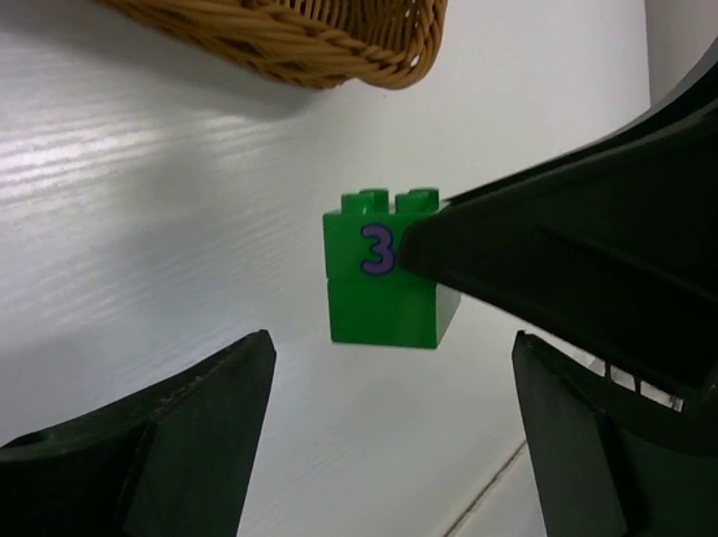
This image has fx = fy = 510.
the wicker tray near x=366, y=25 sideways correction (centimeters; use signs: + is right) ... -1.7
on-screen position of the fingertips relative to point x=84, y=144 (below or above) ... below
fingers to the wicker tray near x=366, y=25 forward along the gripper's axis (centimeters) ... 19.4
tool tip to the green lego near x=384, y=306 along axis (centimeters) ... 0.7
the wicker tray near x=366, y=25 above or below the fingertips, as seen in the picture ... above
